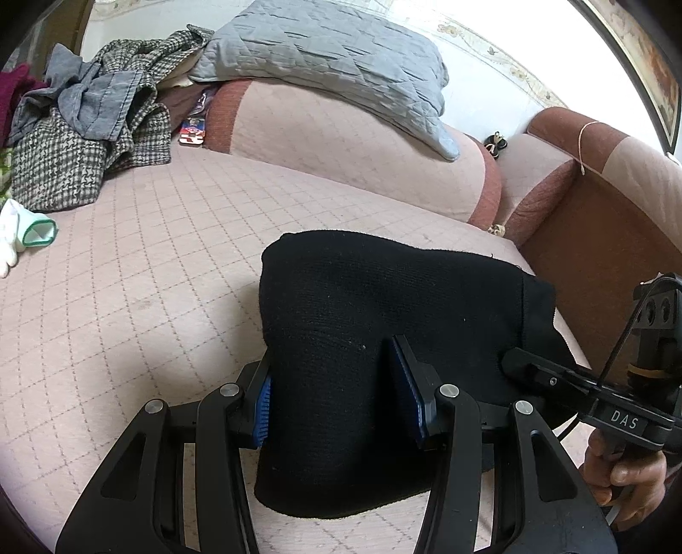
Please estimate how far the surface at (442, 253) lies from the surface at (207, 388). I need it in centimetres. Measured in 3D, the distance from the surface at (442, 253) to the surface at (207, 388) is 18cm.
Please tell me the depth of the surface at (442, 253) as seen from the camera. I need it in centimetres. The distance between the lens and the surface at (442, 253) is 15cm.
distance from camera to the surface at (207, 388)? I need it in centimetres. The camera sees the surface at (207, 388) at a depth of 16cm.
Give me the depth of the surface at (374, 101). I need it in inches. From the lens, the surface at (374, 101) is about 19in away.
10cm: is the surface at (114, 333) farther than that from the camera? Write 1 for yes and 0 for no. 1
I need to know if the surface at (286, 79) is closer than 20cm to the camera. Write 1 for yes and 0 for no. 0
